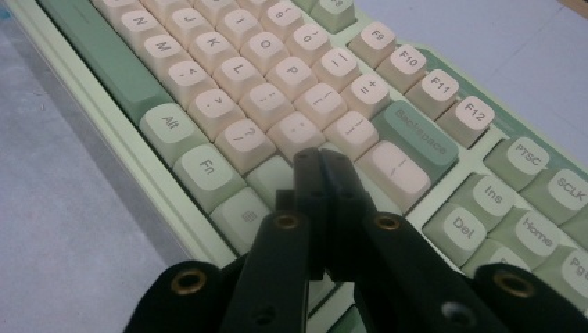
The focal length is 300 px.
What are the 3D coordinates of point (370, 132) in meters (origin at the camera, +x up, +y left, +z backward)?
(0.014, -0.032, -0.123)

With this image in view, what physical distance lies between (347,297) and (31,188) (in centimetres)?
12.9

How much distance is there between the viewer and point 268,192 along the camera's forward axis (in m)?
0.104

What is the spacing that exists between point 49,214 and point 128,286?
0.143 ft

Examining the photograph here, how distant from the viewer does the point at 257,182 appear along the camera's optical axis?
0.354 ft

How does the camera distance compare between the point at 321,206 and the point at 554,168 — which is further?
the point at 554,168

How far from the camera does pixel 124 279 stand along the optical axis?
0.110 metres

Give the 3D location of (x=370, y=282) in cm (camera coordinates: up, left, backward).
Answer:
(-2.6, -1.7, -6.7)

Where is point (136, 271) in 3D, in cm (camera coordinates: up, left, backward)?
(-3.9, 5.9, -11.2)

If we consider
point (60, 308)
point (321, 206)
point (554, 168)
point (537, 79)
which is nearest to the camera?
point (321, 206)

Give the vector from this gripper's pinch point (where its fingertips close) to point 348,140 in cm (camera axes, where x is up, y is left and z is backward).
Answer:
(1.7, -1.3, -0.8)

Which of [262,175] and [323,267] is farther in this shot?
[262,175]

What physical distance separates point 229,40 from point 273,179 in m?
0.077

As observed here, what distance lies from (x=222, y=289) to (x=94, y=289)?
78 millimetres

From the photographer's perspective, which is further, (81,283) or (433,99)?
(433,99)

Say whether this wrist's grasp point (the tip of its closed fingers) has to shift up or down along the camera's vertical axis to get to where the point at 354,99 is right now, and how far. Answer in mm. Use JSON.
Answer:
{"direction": "up", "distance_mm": 35}

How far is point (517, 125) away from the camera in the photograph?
14.1 cm

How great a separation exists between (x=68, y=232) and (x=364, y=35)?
152mm

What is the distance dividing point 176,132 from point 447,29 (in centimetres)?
21.7

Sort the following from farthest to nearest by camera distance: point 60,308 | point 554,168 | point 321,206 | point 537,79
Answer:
point 537,79, point 554,168, point 60,308, point 321,206

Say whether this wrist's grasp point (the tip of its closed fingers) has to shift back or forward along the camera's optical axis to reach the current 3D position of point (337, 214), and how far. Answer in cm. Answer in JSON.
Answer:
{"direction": "back", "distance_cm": 3.7}

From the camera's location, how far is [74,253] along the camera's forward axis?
0.366 ft

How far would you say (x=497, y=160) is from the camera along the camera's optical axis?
0.413ft

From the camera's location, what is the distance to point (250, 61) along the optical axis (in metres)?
0.138

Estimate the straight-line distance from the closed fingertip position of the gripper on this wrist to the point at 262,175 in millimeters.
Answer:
20

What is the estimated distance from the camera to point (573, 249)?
0.360 ft

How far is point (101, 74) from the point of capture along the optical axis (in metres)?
0.123
